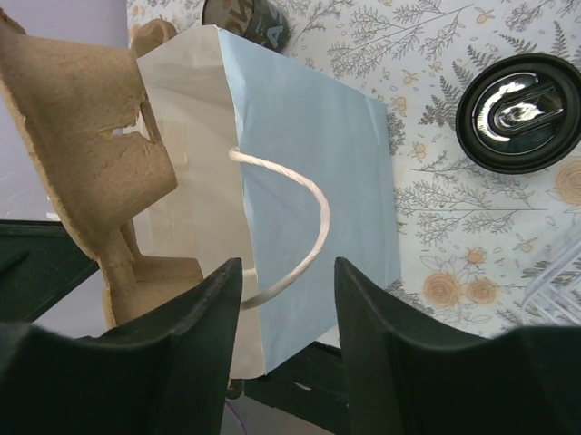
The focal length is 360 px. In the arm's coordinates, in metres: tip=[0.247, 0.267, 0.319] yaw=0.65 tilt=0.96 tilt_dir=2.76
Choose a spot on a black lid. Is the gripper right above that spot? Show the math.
Black lid: at (519, 109)
Going straight down, the gripper lands at: (451, 218)
Error right in the picture ≈ 0.065 m
Error up in the picture ≈ 0.092 m
Picture right, in the arm's axes = (cos(yaw), sin(yaw)) = (cos(0.65), sin(0.65)) = (0.796, 0.605)
Picture up, in the arm's axes = (-sin(yaw), cos(yaw)) = (-0.605, 0.796)
Move = error right × picture right + error up × picture up = 0.065 × (0.796, 0.605) + 0.092 × (-0.605, 0.796) = (-0.004, 0.113) m
Target = tip + move = (0.247, 0.267) + (-0.004, 0.113) = (0.243, 0.380) m
Length of the move = √((-0.004)² + 0.113²) = 0.113 m
Lined up (within 0.02 m)? 0.113 ≥ 0.02, so no
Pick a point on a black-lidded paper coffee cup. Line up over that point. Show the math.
Black-lidded paper coffee cup: at (255, 20)
Going straight down, the gripper lands at: (451, 218)
Error right in the picture ≈ -0.205 m
Error up in the picture ≈ 0.229 m
Picture right, in the arm's axes = (cos(yaw), sin(yaw)) = (cos(0.65), sin(0.65)) = (0.796, 0.605)
Picture up, in the arm's axes = (-sin(yaw), cos(yaw)) = (-0.605, 0.796)
Move = error right × picture right + error up × picture up = -0.205 × (0.796, 0.605) + 0.229 × (-0.605, 0.796) = (-0.302, 0.058) m
Target = tip + move = (0.247, 0.267) + (-0.302, 0.058) = (-0.055, 0.325) m
Length of the move = √((-0.302)² + 0.058²) = 0.308 m
Lined up before the move (within 0.02 m)? 0.308 ≥ 0.02, so no
